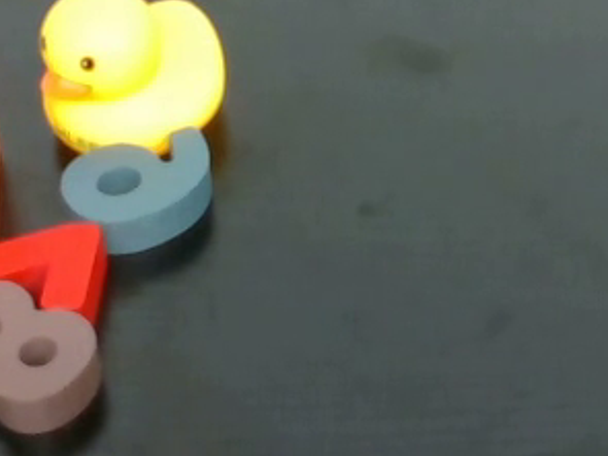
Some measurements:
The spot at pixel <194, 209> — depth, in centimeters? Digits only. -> 28.4
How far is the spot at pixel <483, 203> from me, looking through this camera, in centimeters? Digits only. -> 29.3
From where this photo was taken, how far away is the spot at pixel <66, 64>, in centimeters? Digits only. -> 28.2
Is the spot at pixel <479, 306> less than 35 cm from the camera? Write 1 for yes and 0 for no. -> 1
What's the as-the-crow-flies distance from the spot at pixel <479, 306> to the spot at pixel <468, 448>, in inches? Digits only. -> 1.4
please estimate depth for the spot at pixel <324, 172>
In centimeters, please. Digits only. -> 30.0
